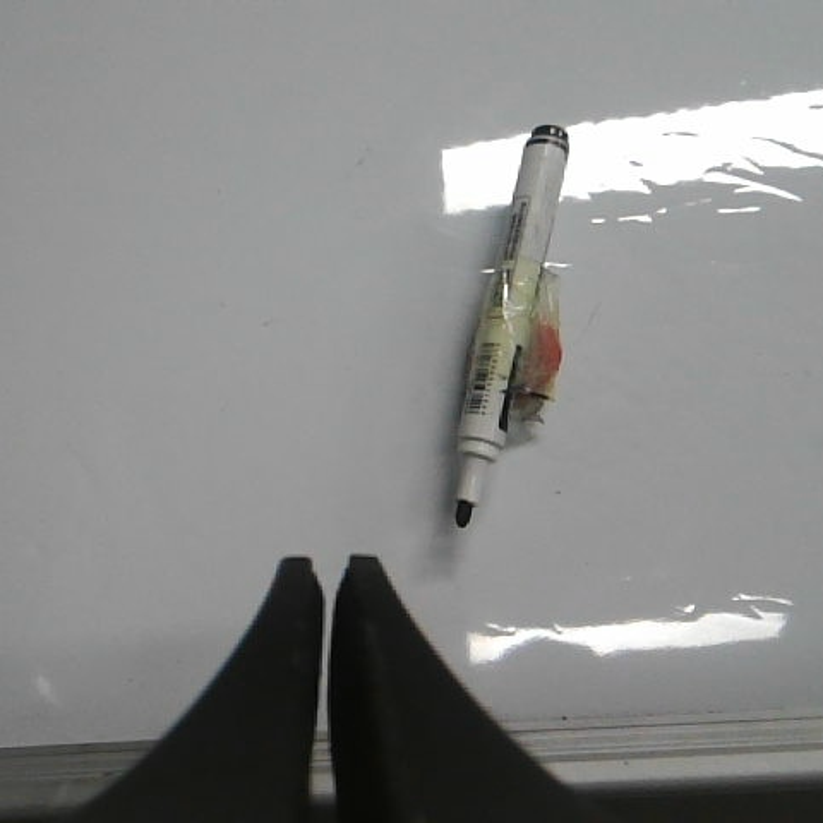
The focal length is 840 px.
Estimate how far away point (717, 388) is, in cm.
27.9
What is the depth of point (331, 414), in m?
0.286
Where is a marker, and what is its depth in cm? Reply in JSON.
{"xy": [501, 342], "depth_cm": 26.2}
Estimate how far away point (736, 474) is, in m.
0.270
